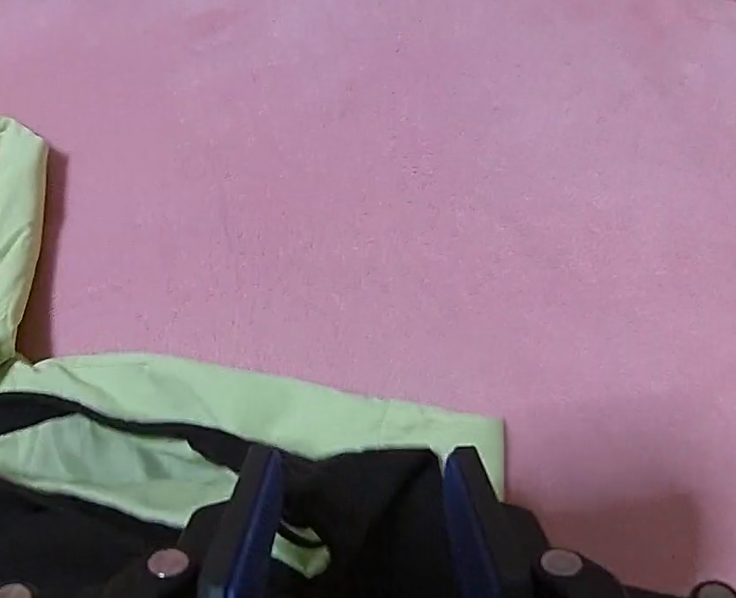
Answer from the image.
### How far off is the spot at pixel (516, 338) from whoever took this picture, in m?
The spot at pixel (516, 338) sits about 0.210m away.

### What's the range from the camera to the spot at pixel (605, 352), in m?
Around 0.200m.

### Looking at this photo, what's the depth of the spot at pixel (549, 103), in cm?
Depth: 27.3cm.

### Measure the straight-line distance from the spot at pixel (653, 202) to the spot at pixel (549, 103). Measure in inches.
Straight line: 3.3in.

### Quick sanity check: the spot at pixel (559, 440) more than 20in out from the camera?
no

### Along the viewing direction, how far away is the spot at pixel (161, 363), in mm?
About 221mm.

